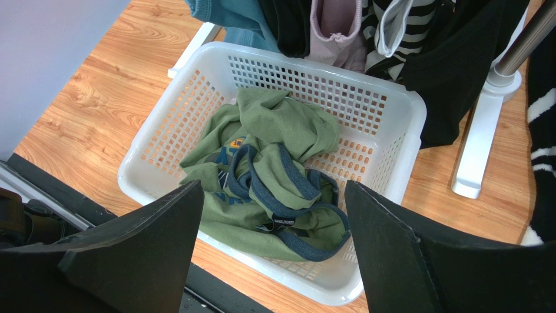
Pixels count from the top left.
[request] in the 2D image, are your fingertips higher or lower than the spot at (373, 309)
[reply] higher
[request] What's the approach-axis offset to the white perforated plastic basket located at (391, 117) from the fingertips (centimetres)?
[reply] approx. 19.0 cm
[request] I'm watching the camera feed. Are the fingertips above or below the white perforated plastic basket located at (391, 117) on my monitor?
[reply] below
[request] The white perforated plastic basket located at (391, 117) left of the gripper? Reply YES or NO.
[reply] NO
